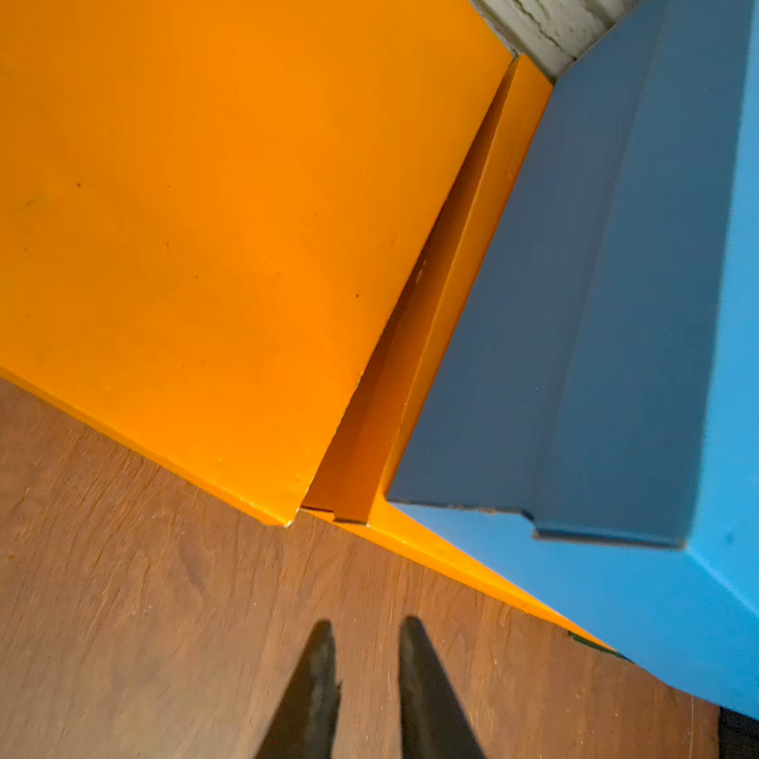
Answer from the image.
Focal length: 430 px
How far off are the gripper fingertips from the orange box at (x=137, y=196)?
Approximately 6.7 inches.
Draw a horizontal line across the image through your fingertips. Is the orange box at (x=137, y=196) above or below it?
Above.
